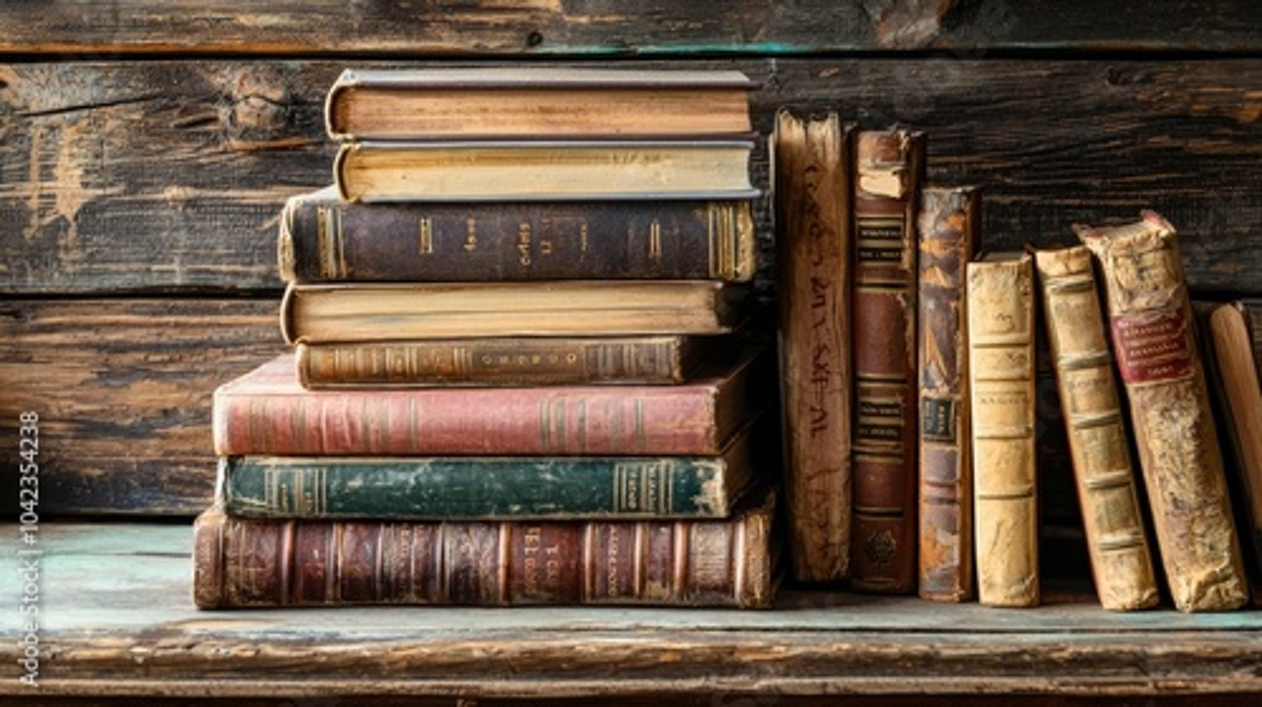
Input: From this photo, how wide is the tan book spine at (813, 339)?
Output: 2.9 cm.
Input: Determine the physical width of the beige book spine at (1172, 410).
Output: 3.3 cm.
Input: Could you tell me the width of the stack of books?
Output: 26.2 cm.
Input: Which object, the beige book spine at (1172, 410) or the tan book spine at (813, 339), has the longer longest side?
Output: The tan book spine.
Input: From the camera, how far is the stack of books?
Output: 115.7 cm.
Input: What's the physical length of the old book at (485, 564)?
Output: 25.1 cm.
Input: How far into the scene is the tan book spine at (813, 339), counting from the camera?
Output: 118.9 cm.
